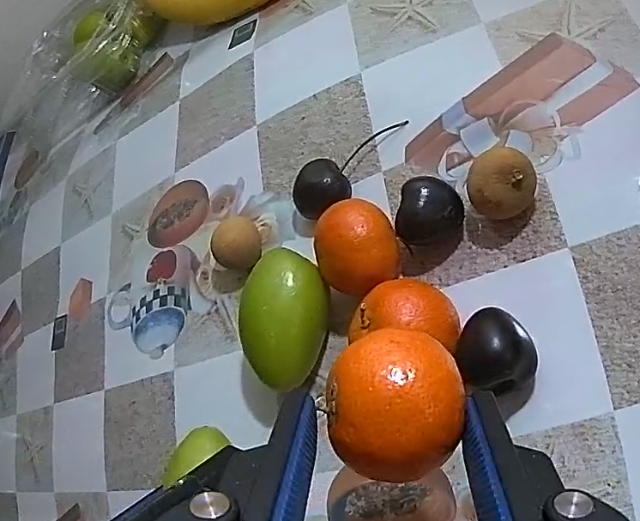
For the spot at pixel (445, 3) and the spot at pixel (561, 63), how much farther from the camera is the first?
46 mm.
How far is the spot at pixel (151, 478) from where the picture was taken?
254 mm.
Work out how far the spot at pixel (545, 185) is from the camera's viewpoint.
189 mm.
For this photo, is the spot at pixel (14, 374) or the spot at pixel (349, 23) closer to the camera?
The spot at pixel (349, 23).
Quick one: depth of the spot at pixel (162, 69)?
387 mm.
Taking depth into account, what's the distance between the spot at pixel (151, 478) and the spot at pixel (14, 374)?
206 mm.
